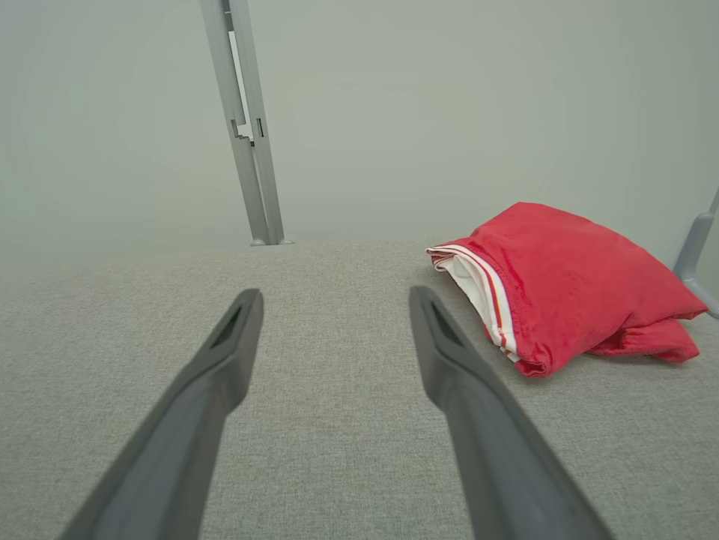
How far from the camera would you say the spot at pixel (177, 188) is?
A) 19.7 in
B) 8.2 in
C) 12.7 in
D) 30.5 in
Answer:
D
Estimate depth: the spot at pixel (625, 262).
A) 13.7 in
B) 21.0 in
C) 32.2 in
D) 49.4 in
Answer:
A
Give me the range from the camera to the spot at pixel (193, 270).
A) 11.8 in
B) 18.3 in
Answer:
B
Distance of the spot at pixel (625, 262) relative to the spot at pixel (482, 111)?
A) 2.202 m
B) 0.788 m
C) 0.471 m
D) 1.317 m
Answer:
C
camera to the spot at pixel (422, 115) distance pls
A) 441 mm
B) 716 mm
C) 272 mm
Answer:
B
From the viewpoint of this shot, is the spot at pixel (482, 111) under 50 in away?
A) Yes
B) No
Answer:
A
